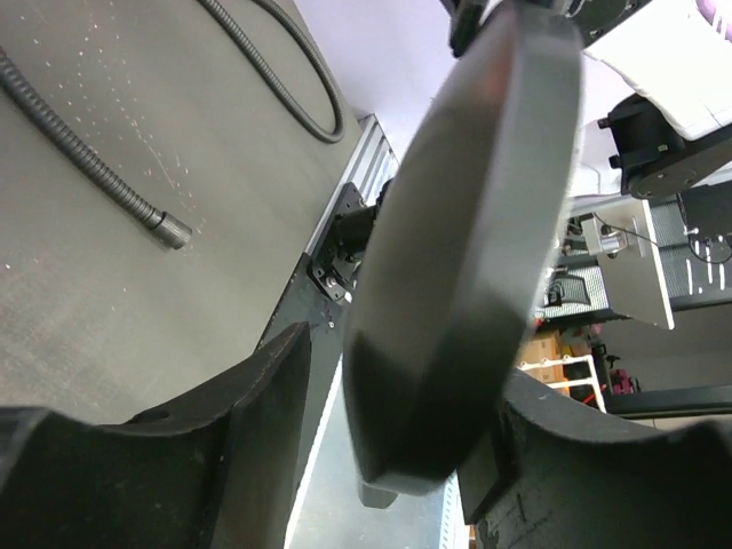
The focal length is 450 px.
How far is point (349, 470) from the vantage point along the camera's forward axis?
0.520m

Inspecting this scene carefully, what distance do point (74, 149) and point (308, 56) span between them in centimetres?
42.4

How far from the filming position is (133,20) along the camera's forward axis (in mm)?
382

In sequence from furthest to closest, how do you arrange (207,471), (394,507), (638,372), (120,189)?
(638,372) → (394,507) → (120,189) → (207,471)

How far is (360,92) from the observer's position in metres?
0.786

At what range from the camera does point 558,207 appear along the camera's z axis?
0.067 m

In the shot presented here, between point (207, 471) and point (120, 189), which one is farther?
point (120, 189)

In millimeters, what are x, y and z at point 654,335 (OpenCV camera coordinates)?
(2445, 521, 3823)

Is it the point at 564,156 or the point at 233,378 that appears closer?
the point at 564,156

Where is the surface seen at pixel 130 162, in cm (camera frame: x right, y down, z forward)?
(-19.1, -8.9, 35.2)

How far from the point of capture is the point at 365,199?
0.713 m

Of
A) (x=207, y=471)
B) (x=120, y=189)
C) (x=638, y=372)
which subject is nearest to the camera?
(x=207, y=471)

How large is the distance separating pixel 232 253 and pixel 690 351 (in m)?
4.337

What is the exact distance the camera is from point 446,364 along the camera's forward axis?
0.074 meters

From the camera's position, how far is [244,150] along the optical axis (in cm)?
47.7

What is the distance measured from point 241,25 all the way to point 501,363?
0.569 m

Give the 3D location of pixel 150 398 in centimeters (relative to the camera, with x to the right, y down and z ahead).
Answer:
(-16.2, 9.0, 32.5)

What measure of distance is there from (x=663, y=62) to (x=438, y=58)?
46.4 centimetres

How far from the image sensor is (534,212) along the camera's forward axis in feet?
0.221

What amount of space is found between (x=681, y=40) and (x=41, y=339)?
0.453 m

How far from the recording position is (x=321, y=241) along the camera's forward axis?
563 mm

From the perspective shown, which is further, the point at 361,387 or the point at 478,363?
the point at 361,387

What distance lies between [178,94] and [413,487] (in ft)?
1.405
